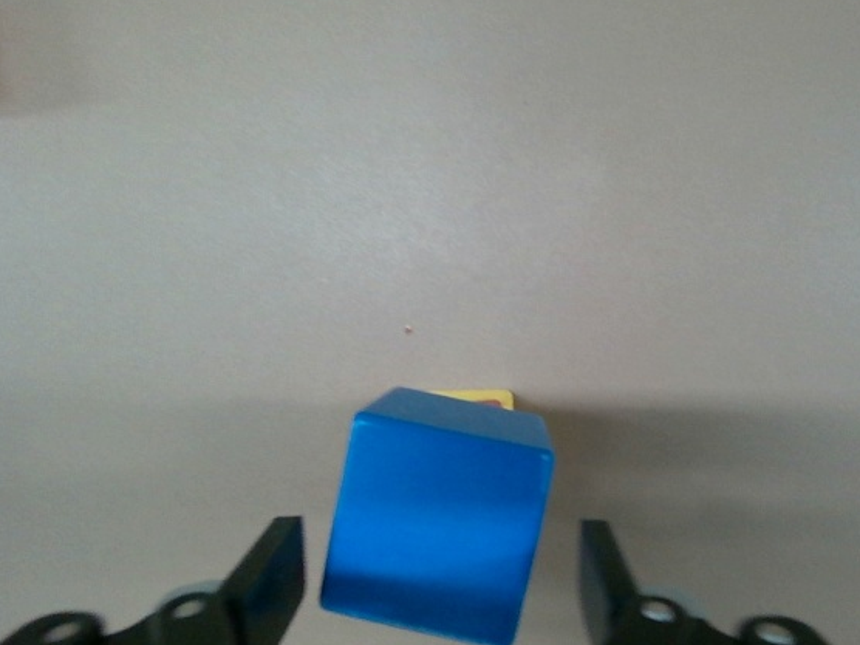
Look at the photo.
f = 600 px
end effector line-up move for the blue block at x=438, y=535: left by 0 centimetres and up by 1 centimetre
